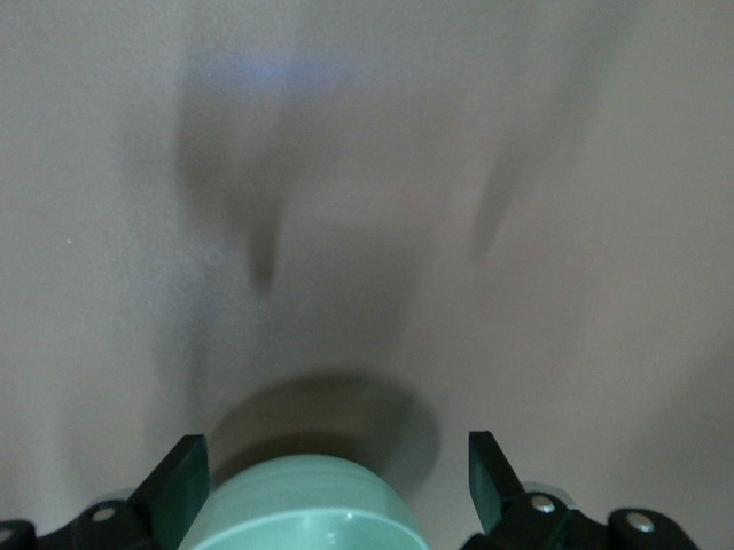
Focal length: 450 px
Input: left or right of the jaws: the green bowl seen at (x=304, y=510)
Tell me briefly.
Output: Left, judging by the image.
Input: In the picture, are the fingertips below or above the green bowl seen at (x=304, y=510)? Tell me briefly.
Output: The fingertips appear above the green bowl seen at (x=304, y=510) in the picture.
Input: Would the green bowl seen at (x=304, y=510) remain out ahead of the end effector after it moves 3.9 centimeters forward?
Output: Nope
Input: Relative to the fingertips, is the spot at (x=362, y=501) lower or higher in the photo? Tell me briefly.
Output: The spot at (x=362, y=501) is lower in the photo.
